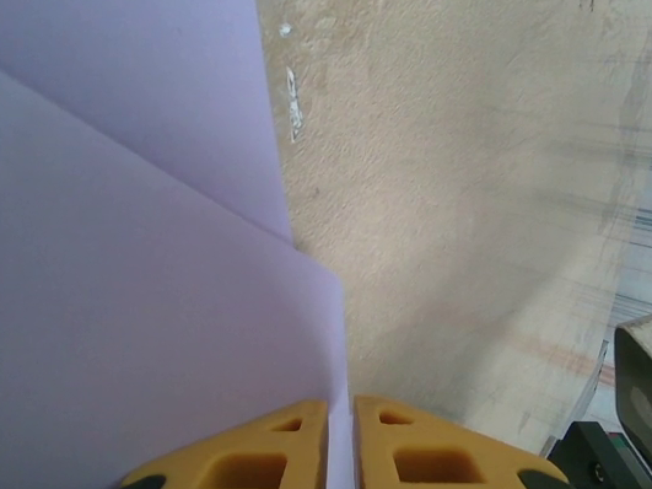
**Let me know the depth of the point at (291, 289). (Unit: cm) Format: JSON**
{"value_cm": 9.3}

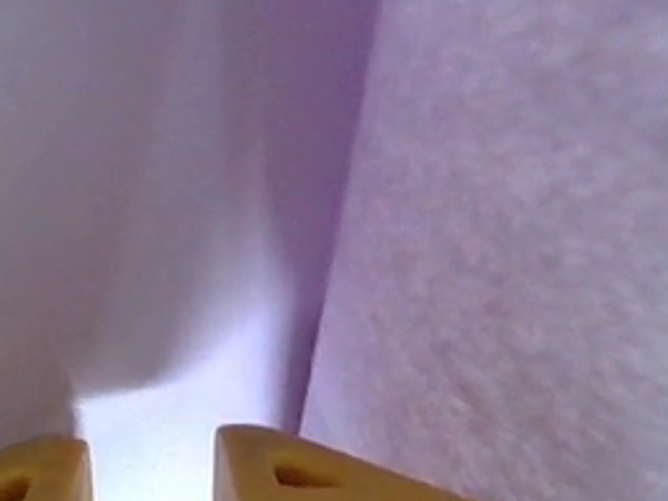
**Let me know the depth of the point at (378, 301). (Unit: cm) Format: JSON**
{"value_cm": 9.9}

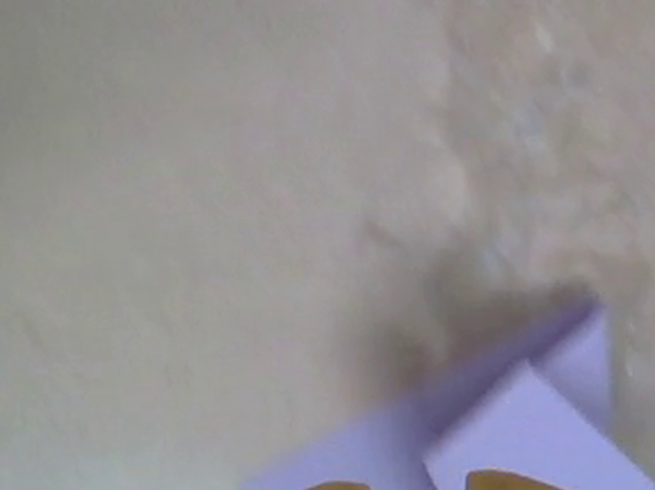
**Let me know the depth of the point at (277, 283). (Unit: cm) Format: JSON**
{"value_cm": 15.9}

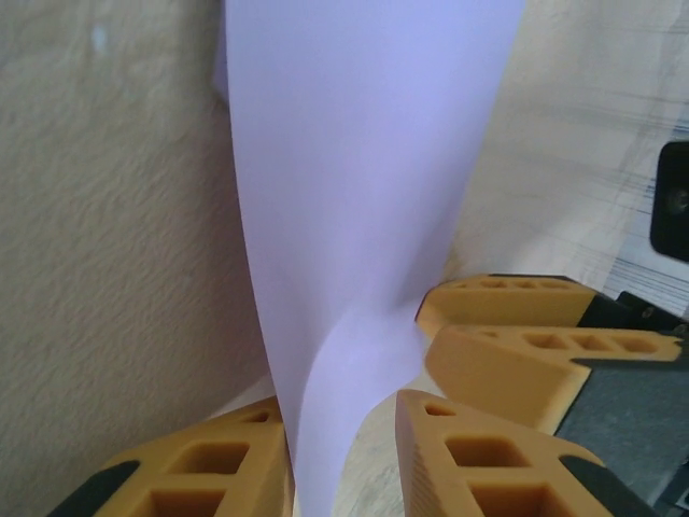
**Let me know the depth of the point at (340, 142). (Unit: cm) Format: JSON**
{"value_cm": 9.2}

